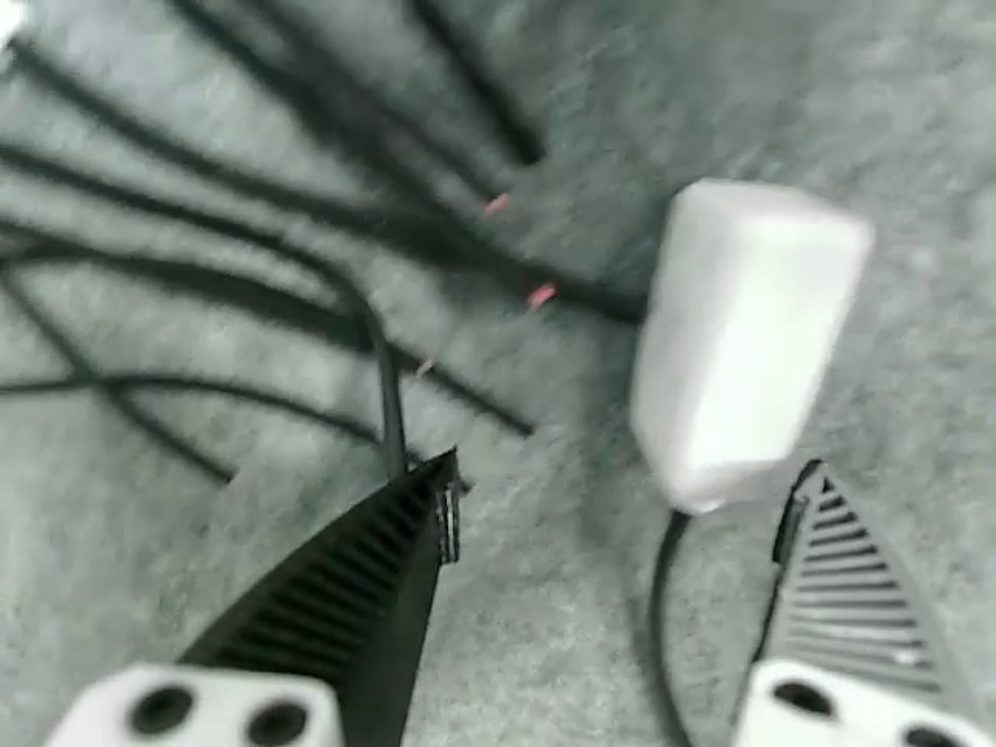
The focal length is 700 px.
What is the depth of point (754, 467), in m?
0.12
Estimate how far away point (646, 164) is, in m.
0.13
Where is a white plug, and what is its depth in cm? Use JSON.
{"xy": [763, 260], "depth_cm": 9.9}
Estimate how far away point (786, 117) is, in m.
0.12
